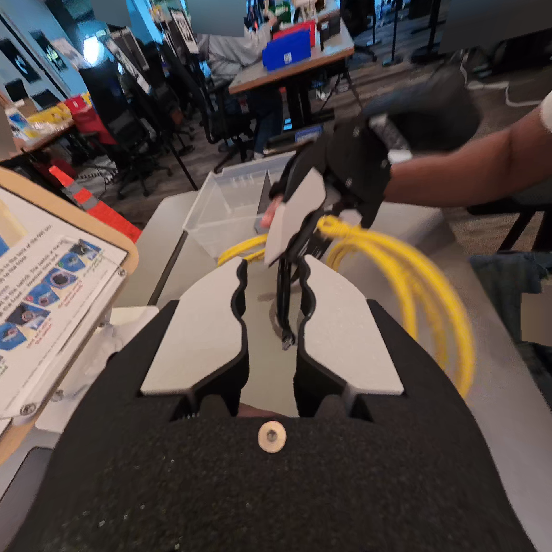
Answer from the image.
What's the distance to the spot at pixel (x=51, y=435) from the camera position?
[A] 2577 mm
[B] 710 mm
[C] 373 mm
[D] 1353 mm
C
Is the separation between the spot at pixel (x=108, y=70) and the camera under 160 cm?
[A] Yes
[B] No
B
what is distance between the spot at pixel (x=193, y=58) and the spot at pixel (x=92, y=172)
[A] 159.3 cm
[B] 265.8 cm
B
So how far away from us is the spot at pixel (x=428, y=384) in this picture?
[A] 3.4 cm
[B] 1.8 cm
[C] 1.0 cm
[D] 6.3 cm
D
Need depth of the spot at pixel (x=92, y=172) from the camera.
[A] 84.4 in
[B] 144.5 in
B
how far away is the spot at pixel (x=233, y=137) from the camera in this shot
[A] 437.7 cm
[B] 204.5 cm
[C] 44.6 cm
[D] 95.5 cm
B
